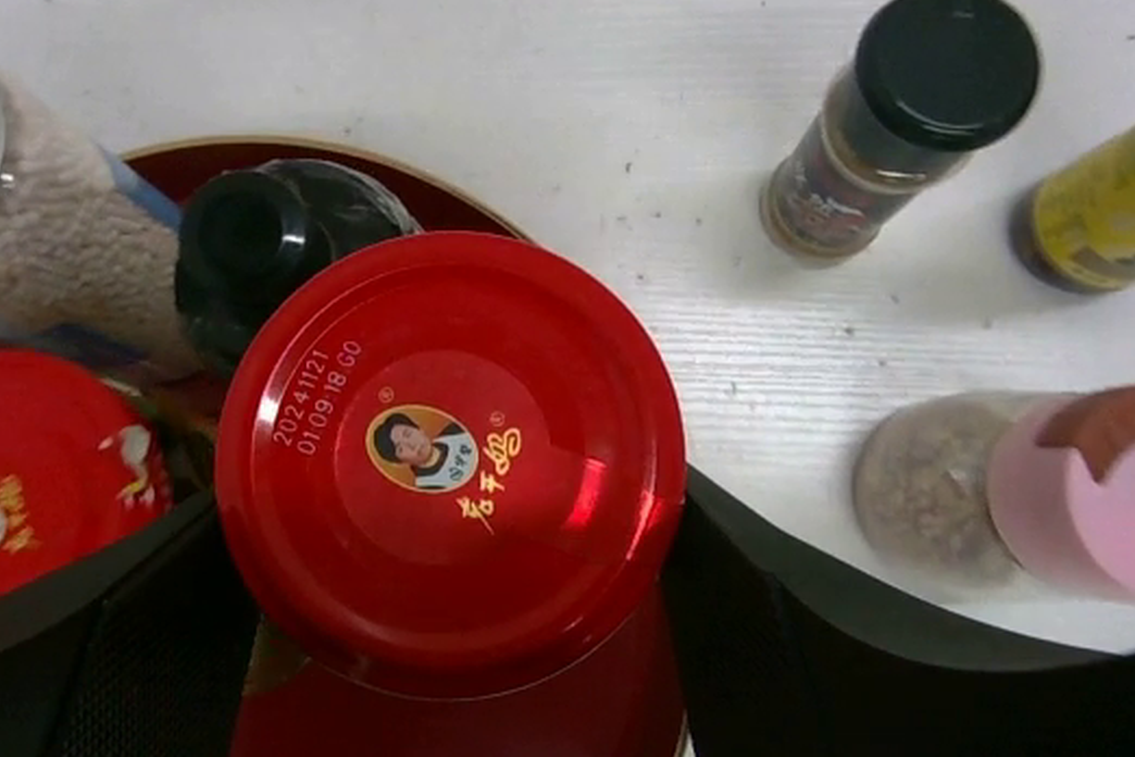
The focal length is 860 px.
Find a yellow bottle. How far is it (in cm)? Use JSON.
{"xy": [1118, 209], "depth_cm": 24.0}
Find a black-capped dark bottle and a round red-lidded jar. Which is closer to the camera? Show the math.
Black-capped dark bottle: pixel (259, 242), depth: about 15.6 cm
Round red-lidded jar: pixel (444, 429), depth: about 11.8 cm
Comparison: 11.8 < 15.6
Closer to the camera: round red-lidded jar
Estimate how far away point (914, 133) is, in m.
0.20
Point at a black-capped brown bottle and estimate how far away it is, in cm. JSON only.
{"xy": [899, 122], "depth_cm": 19.7}
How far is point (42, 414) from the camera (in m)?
0.16
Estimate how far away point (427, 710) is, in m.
0.28
